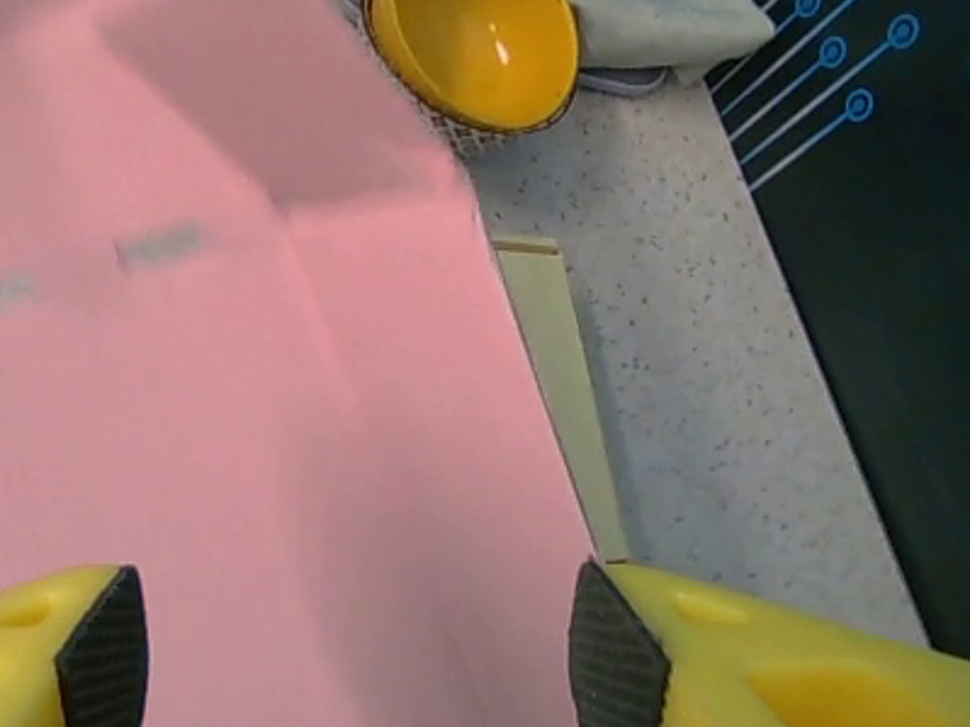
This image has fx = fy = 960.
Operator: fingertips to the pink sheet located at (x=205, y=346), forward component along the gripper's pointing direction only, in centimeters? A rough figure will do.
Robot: roughly 8 cm
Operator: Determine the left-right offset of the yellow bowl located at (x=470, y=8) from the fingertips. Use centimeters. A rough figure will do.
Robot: 6 cm right
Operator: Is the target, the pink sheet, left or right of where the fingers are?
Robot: left
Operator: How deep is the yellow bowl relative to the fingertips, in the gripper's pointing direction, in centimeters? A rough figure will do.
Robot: roughly 43 cm
